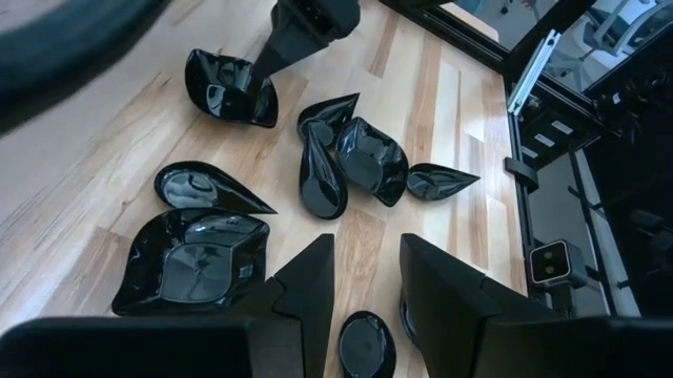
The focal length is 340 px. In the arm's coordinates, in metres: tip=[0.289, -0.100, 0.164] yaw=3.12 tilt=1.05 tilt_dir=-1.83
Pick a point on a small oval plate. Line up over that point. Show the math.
Small oval plate: pixel (367, 344)
Spot straight below the gripper: (260, 357)
Error right in the image ≈ 0.082 m
Error up in the image ≈ 0.014 m
Image right, in the arm's axes = (cos(yaw), sin(yaw)) = (cos(3.12), sin(3.12)) = (-1.000, 0.022)
Image up, in the arm's axes = (-sin(yaw), cos(yaw)) = (-0.022, -1.000)
Move = error right × image right + error up × image up = 0.082 × (-1.000, 0.022) + 0.014 × (-0.022, -1.000) = (-0.082, -0.012) m
Goal = tip + move = (0.289, -0.100) + (-0.082, -0.012) = (0.207, -0.112) m
Distance to move = √((-0.082)² + (-0.012)²) = 0.083 m
Already lined up (within 0.02 m)? 0.083 ≥ 0.02, so no
